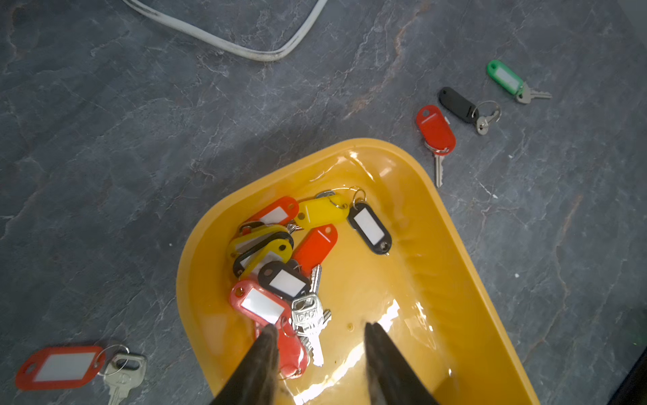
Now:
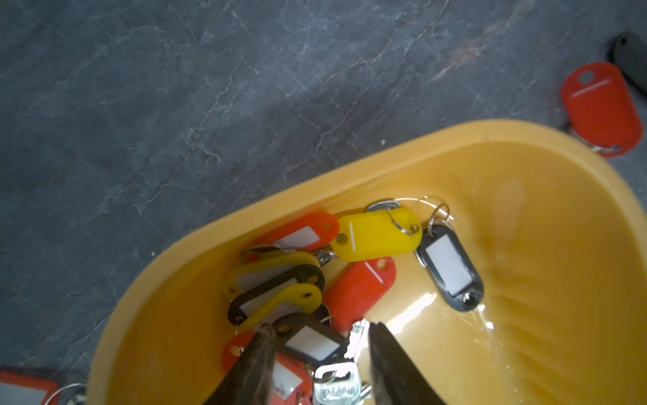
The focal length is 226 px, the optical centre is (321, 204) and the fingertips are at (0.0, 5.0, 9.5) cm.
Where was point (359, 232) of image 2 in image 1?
[311, 210]
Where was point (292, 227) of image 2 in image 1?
[269, 208]
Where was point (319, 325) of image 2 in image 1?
[291, 270]
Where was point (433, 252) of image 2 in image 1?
[359, 219]
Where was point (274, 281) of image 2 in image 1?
[261, 244]
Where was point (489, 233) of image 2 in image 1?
[386, 203]
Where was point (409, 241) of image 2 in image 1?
[342, 212]
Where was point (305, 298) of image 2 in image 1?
[281, 251]
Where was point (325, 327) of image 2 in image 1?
[296, 271]
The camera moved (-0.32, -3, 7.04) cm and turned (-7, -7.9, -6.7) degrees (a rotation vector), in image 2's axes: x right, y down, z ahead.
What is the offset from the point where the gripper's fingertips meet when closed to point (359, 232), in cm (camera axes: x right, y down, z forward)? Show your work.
In image 1: (311, 210)
Lens distortion: small
Corrected for the turn = (311, 210) rotated by (7, 7.9, 6.7) degrees = (343, 183)
Shift in y = 183 - 232 = -49 px
Pixels from centre = 183 - 204 = -21 px
Depth = (focal length × move down - pixels from centre × move ahead) / shift = (226 × (-3) - (-21) × 7.04) / (-49) = (-678 - (-147.84)) / (-49) = -530.16 / (-49) = 10.8 cm
Right of the camera = (x - centre x) × depth / focal length = (359 - 321) × 10.8 / 226 = 1.8 cm
Down from the camera = (y - centre y) × depth / focal length = (232 - 204) × 10.8 / 226 = 1.3 cm
Offset = (right, down, depth) - fingertips = (1.8, 1.3, 10.8) - (0.0, 5.0, 9.5) = (1.8, -3.7, 1.3) cm
Between the fingers? no
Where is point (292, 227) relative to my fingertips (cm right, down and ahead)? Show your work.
In image 1: (269, 208)
Lens distortion: small
Corrected for the turn = (269, 208) rotated by (7, 7.9, 6.7) degrees = (302, 176)
Shift in y = 176 - 227 = -51 px
Pixels from centre = 176 - 204 = -28 px
Depth = (focal length × move down - pixels from centre × move ahead) / shift = (226 × (-3) - (-28) × 7.04) / (-51) = (-678 - (-197.12)) / (-51) = -480.88 / (-51) = 9.4 cm
Right of the camera = (x - centre x) × depth / focal length = (292 - 321) × 9.4 / 226 = -1.2 cm
Down from the camera = (y - centre y) × depth / focal length = (227 - 204) × 9.4 / 226 = 1.0 cm
Offset = (right, down, depth) - fingertips = (-1.2, 1.0, 9.4) - (0.0, 5.0, 9.5) = (-1.2, -4.0, -0.1) cm
Between the fingers? no
